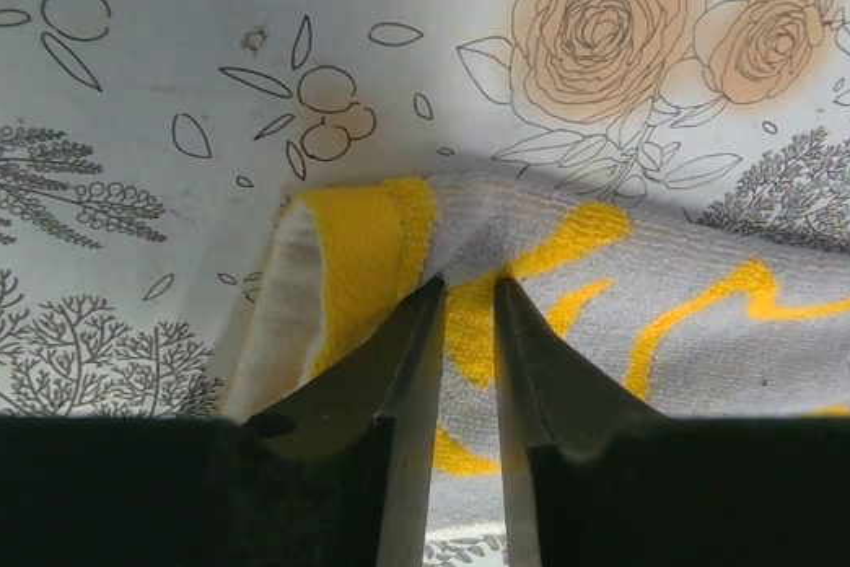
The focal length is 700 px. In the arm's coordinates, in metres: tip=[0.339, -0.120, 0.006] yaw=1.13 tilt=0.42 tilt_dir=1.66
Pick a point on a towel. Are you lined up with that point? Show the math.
Towel: at (741, 325)
Spot straight below the gripper: (466, 293)
Gap right in the image ≈ 0.079 m
Gap up in the image ≈ -0.037 m
Image right, in the arm's axes = (cos(yaw), sin(yaw)) = (cos(1.13), sin(1.13)) = (0.427, 0.904)
Image up, in the arm's axes = (-sin(yaw), cos(yaw)) = (-0.904, 0.427)
Move = gap right × image right + gap up × image up = 0.079 × (0.427, 0.904) + (-0.037) × (-0.904, 0.427) = (0.067, 0.056) m
Goal = tip + move = (0.339, -0.120) + (0.067, 0.056) = (0.406, -0.064) m
Distance to move = √(0.067² + 0.056²) = 0.087 m
Lined up (within 0.02 m)? 0.087 ≥ 0.02, so no
